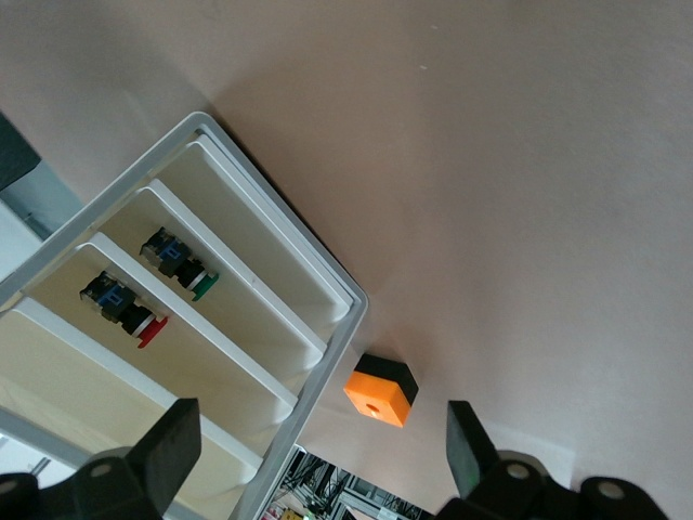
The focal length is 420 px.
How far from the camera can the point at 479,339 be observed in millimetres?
468

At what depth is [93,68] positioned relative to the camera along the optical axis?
43.8 cm

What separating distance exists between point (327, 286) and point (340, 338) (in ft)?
0.207

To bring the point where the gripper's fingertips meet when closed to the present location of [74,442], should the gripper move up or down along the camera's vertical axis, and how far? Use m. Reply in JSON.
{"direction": "down", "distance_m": 0.069}

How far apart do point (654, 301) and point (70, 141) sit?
2.321ft

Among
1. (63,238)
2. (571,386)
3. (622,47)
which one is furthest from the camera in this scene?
(571,386)

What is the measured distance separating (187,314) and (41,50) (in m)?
0.355

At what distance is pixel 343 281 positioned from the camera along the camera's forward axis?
49.4 cm

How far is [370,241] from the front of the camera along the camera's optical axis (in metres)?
0.433

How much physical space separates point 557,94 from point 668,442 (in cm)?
40.6

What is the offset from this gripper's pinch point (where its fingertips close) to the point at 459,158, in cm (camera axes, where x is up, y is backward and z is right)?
(14.1, -14.6, 9.2)

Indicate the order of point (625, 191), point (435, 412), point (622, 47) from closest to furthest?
point (622, 47) → point (625, 191) → point (435, 412)

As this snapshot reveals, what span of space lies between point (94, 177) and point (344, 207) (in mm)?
445

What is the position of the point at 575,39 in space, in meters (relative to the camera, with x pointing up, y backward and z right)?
(0.121, -0.223, 0.121)

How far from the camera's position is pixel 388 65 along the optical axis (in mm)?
284

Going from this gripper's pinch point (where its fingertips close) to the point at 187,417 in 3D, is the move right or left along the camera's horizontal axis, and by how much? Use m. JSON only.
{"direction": "left", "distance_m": 0.044}

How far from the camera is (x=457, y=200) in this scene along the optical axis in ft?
1.117

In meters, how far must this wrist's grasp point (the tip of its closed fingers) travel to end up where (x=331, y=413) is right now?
0.838

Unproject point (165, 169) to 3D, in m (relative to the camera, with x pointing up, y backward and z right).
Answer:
(0.090, -0.396, -0.175)

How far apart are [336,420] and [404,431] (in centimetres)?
22.2

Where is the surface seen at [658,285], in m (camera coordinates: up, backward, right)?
(-0.015, -0.307, 0.228)

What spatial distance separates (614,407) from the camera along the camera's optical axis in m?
0.439

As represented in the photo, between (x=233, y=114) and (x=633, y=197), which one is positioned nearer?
(x=633, y=197)

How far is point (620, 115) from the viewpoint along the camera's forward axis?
0.238 metres

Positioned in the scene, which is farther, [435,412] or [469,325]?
[435,412]

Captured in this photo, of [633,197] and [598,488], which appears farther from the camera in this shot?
[633,197]

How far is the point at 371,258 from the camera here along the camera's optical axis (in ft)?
1.491
